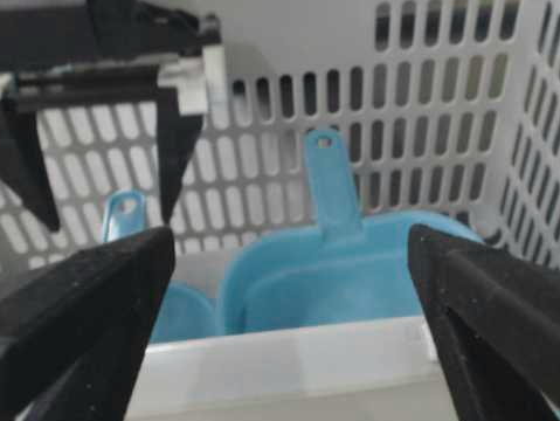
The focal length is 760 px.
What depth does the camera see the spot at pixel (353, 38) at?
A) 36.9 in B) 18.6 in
B
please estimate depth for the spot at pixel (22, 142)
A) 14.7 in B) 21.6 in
A
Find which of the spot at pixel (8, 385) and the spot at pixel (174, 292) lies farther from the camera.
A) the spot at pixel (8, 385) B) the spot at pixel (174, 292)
B
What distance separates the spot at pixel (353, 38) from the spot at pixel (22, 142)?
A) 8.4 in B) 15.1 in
A
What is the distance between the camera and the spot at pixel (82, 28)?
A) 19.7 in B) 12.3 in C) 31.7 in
B
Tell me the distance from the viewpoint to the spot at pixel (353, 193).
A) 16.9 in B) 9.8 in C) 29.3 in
A
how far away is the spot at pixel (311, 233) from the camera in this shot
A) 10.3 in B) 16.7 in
B
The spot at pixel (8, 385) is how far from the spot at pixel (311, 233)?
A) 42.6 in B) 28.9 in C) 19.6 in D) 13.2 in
D
